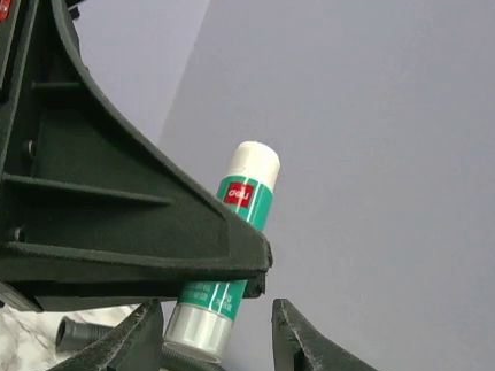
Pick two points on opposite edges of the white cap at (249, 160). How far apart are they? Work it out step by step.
Physical size ≈ 1.7 cm
Edges: (233, 155), (278, 171)
Size in pixels = √((278 - 233)² + (171 - 155)²) = 48 px
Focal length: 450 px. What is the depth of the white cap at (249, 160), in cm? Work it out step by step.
Distance from the camera = focal length · physical size / size in pixels = 450 · 1.7 / 48 = 15.9 cm
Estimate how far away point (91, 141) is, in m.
0.147
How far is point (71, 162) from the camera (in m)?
0.144
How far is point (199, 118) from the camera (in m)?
0.781
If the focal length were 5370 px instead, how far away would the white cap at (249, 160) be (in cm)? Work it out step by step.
Distance from the camera = focal length · physical size / size in pixels = 5370 · 1.7 / 48 = 190.2 cm
